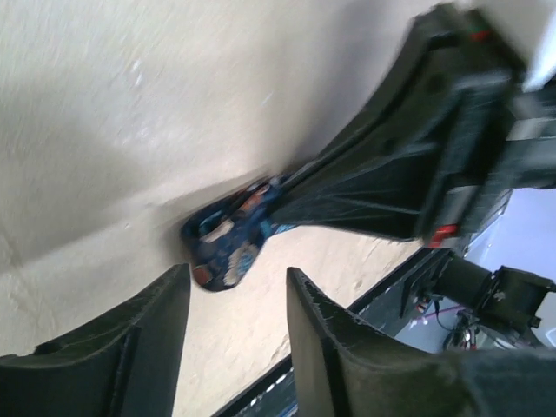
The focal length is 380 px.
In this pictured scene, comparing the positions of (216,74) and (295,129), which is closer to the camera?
(216,74)

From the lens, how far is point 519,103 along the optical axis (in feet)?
0.46

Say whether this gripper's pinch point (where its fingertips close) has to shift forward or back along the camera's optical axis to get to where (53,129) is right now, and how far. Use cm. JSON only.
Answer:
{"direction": "back", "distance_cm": 2.0}

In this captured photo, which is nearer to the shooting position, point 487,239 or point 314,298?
point 314,298

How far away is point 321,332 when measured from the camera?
82 mm

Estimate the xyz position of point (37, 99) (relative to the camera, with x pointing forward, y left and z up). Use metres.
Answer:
(0.121, 0.081, 0.037)

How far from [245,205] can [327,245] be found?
0.417ft

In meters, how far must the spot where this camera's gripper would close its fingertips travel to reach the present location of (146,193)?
0.06

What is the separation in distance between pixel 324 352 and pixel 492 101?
122mm

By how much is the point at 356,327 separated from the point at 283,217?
12.8 centimetres

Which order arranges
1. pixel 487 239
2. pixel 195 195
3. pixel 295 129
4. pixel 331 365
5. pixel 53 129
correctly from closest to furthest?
1. pixel 331 365
2. pixel 53 129
3. pixel 195 195
4. pixel 295 129
5. pixel 487 239

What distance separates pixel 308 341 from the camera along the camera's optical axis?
89 millimetres

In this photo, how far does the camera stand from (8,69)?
11.1cm

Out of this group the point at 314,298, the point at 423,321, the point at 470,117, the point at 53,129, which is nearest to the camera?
the point at 314,298

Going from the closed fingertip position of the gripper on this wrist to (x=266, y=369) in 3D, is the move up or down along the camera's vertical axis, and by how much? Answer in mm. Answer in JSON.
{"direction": "down", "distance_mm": 115}

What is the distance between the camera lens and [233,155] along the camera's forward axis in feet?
0.64

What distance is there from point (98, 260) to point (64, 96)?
0.236 feet

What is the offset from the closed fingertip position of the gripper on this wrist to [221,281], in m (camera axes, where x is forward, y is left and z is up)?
(0.040, 0.012, -0.012)

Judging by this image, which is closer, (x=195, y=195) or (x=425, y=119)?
(x=425, y=119)

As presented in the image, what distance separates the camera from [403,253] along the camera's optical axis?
0.45 metres

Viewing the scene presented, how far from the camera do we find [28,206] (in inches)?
5.19

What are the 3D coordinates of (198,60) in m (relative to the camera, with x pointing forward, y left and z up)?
(0.158, 0.034, 0.063)

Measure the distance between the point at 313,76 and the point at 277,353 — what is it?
230mm

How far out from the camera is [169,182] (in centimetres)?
17.2

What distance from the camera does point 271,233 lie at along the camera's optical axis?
21.8cm

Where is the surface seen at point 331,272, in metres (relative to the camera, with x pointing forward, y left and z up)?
(0.336, -0.047, -0.057)

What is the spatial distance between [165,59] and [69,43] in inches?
1.43
